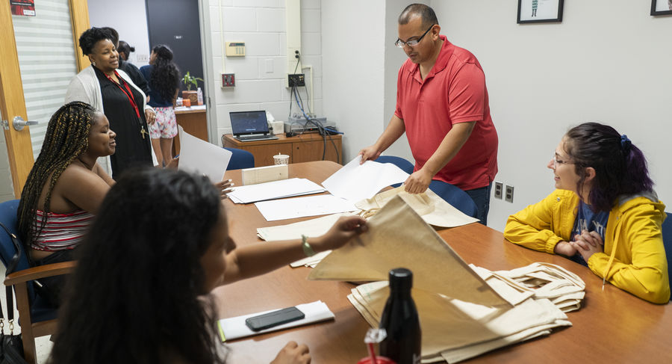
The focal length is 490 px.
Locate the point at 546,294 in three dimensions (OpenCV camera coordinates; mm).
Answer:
(512, 275, 1190)

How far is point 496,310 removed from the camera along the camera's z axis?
1.09 metres

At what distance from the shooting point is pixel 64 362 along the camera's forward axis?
73 centimetres

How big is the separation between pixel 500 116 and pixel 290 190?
1.78m

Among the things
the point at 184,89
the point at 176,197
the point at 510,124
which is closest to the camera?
the point at 176,197

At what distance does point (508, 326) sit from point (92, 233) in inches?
33.0

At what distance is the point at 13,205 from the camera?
1865mm

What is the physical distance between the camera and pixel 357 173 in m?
2.23

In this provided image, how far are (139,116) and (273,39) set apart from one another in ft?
5.47

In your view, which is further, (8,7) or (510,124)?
(510,124)

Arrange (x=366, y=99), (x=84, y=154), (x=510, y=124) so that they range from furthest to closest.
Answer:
(x=366, y=99), (x=510, y=124), (x=84, y=154)

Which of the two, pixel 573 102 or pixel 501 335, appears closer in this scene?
pixel 501 335

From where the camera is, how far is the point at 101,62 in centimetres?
298

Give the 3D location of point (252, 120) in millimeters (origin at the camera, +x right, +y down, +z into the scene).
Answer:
(-725, -528, 4215)

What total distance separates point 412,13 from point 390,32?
1.50 m

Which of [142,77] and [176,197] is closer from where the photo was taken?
[176,197]

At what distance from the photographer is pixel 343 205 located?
2.01 meters

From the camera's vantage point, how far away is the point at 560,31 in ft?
9.38

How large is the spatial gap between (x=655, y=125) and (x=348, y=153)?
250cm

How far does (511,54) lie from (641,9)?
2.73 feet

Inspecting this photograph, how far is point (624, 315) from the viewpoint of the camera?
1.16 metres

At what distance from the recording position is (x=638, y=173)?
142 cm

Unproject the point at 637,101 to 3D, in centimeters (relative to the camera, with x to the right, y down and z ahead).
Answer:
(156, -42, 252)
